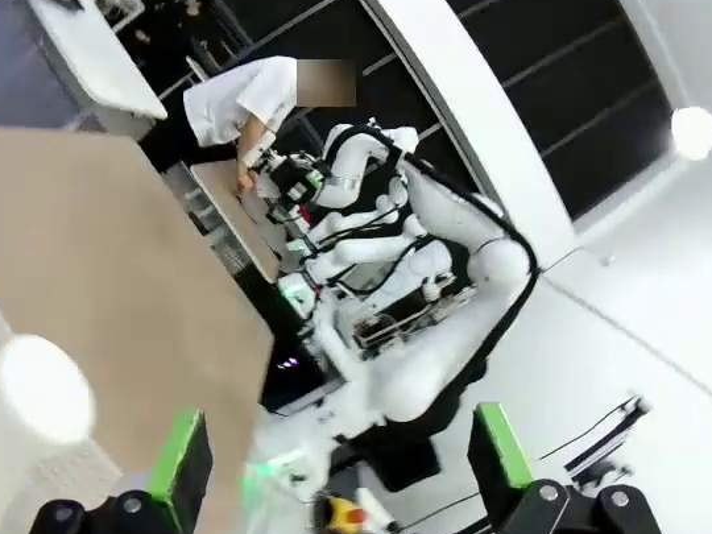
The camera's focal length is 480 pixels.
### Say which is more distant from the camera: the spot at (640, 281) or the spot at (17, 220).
spot at (640, 281)

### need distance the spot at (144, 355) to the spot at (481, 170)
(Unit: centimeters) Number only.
449

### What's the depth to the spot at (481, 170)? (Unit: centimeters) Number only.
464

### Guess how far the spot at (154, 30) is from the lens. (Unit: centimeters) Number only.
371

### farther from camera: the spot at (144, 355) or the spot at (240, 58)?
spot at (240, 58)

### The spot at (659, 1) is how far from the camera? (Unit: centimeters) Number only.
396

